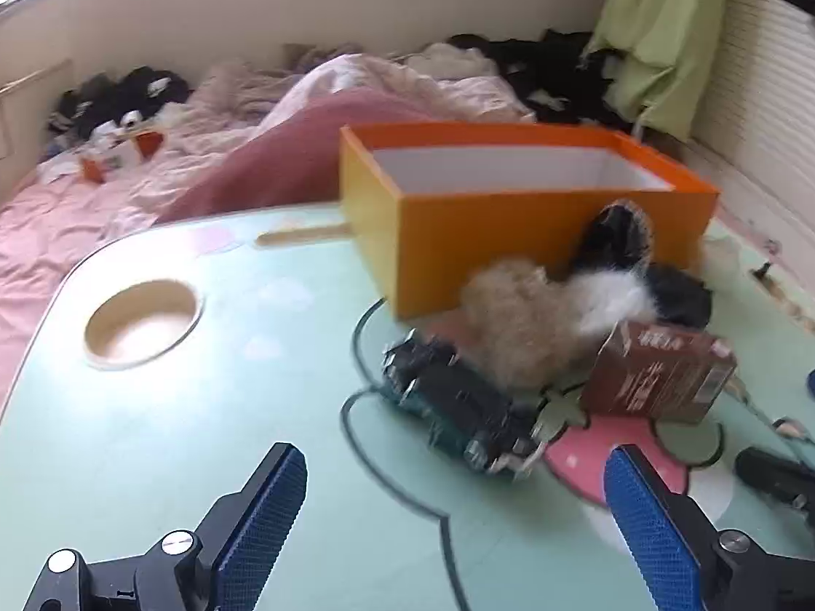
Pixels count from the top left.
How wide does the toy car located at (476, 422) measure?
3.2 cm

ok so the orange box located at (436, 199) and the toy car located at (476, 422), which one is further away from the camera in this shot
I think the orange box.

